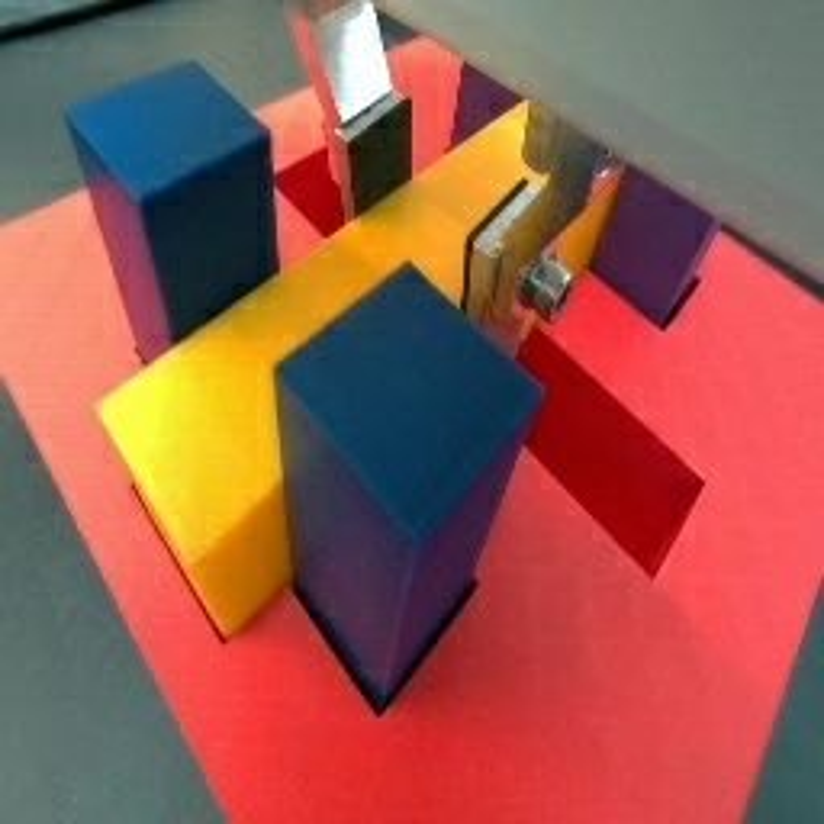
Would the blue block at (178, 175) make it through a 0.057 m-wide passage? Yes
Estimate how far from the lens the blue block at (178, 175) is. 0.09 m
